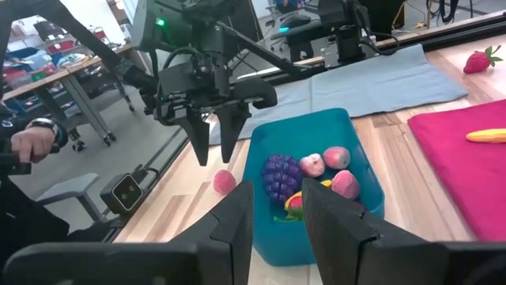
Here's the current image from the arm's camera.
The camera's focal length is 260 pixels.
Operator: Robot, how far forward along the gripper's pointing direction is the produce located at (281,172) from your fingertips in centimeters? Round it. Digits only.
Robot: 18
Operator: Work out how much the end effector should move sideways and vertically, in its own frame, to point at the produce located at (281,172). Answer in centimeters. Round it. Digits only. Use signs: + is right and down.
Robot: [2, 8]
